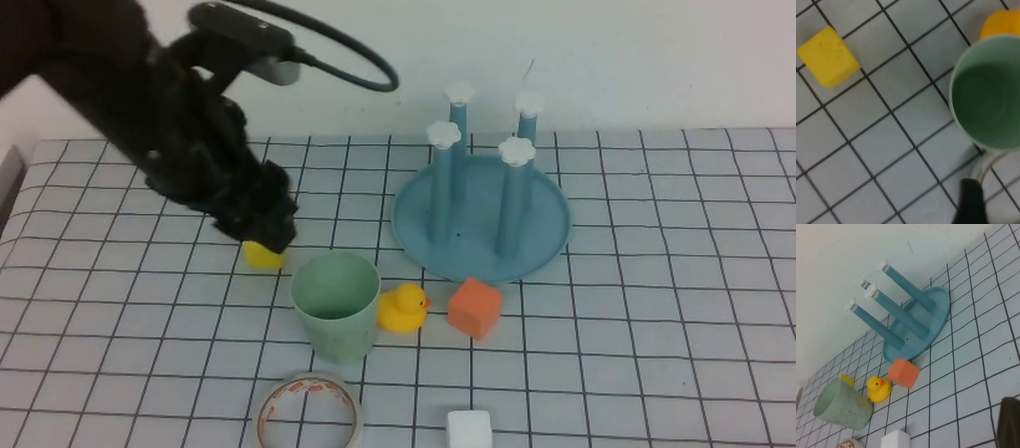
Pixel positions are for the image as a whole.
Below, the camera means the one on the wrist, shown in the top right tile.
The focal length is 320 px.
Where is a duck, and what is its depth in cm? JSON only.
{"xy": [1011, 23], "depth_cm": 27.5}
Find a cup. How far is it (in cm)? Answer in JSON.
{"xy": [1004, 93], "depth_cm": 30.3}
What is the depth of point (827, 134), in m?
0.315
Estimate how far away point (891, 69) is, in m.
0.317
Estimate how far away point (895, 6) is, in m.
0.319
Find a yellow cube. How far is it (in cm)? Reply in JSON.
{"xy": [828, 56], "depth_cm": 28.0}
